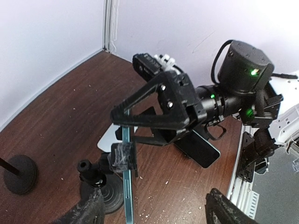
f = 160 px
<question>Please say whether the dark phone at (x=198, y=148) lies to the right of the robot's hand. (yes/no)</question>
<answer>Yes.</answer>
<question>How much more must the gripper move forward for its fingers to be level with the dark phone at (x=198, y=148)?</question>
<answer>10.7 inches in the pointing direction.</answer>
